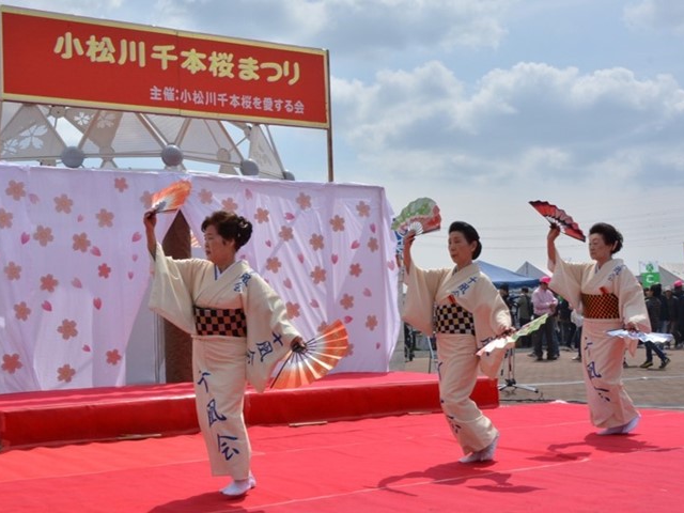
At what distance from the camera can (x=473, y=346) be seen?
5652 mm

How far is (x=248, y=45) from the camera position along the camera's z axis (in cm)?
983

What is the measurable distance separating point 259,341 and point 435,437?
8.58 ft

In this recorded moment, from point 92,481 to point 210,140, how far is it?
24.1 feet

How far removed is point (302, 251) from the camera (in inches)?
394

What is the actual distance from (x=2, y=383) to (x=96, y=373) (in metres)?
0.87

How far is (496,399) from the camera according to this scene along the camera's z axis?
30.0 ft

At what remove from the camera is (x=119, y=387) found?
8698 mm

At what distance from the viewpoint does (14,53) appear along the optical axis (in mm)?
8546

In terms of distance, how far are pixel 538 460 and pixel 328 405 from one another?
9.28 feet

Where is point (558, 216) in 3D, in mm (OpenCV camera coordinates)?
(1591, -295, 6649)

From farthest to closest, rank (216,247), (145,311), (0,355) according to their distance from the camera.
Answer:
1. (145,311)
2. (0,355)
3. (216,247)

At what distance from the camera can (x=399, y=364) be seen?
10.9 metres

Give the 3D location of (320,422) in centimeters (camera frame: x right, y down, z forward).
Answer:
(-19, 148, 805)

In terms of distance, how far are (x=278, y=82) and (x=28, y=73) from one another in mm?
2690

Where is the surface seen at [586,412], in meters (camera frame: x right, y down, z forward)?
(2.24, 1.43, 8.29)

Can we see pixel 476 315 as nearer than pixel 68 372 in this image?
Yes

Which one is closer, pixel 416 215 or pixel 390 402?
pixel 416 215

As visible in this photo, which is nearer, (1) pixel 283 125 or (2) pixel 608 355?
(2) pixel 608 355

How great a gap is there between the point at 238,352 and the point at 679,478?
2.44 metres

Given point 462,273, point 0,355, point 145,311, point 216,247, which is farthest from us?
point 145,311

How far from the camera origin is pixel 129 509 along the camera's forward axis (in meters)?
4.47

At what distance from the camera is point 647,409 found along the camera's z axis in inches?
328
